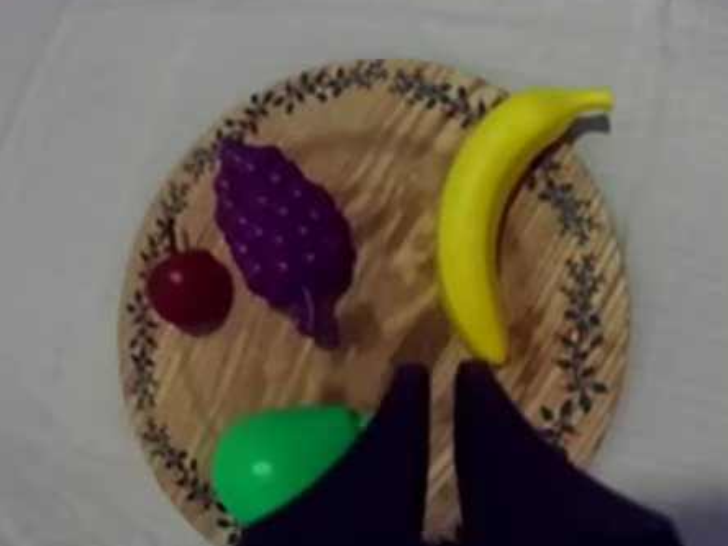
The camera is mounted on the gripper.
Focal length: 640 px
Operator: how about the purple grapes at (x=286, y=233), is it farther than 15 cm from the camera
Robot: Yep.
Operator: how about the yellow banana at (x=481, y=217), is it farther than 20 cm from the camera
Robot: Yep.
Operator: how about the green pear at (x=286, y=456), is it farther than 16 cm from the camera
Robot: Yep.
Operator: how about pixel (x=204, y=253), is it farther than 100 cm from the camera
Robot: Nope.
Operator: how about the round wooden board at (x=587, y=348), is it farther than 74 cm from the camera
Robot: Nope.
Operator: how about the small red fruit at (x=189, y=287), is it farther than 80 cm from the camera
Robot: Nope.
